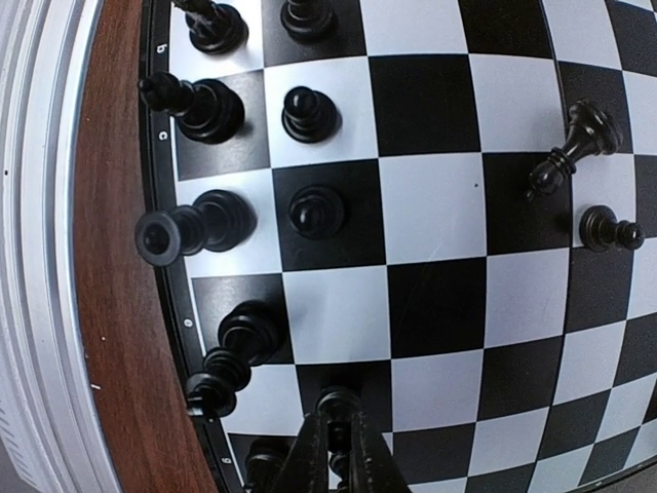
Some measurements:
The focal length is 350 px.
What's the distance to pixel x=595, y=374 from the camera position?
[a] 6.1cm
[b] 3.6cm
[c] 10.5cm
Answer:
c
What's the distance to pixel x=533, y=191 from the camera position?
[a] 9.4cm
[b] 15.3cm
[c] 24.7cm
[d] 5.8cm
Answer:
a
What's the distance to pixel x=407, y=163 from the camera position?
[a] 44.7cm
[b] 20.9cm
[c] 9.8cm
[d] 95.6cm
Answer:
c
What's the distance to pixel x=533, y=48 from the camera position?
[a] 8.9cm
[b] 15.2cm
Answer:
a
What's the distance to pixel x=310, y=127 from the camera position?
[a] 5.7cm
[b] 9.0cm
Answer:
b
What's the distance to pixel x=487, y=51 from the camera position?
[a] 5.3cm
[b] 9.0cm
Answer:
b
